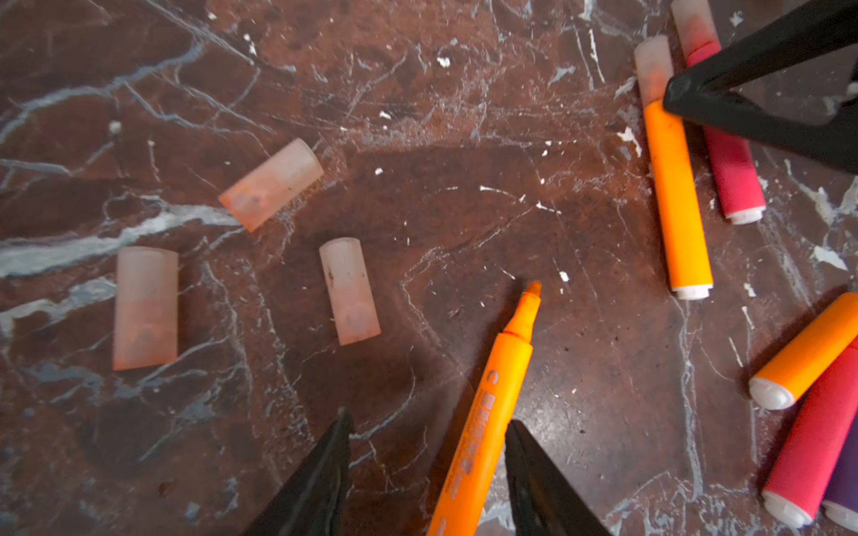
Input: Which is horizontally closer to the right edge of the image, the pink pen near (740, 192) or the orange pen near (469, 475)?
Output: the pink pen
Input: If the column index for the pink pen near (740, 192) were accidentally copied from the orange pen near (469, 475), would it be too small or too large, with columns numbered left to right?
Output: too small
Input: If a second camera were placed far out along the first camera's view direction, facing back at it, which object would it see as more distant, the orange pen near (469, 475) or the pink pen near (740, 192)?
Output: the orange pen
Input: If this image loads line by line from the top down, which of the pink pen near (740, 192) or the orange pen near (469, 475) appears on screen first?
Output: the pink pen
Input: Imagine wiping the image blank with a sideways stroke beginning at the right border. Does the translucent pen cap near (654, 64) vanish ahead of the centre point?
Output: yes
